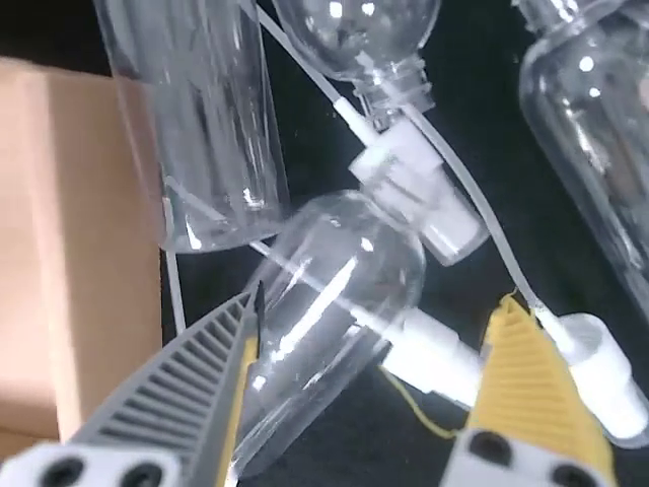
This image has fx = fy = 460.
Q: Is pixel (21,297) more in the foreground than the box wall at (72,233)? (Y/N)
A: N
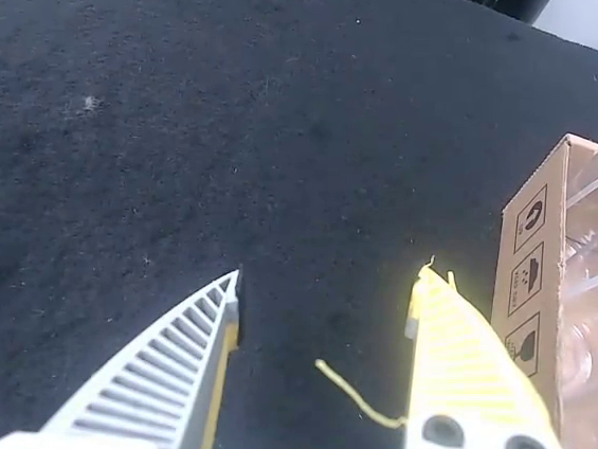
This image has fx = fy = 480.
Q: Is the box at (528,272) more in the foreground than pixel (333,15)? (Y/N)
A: Y
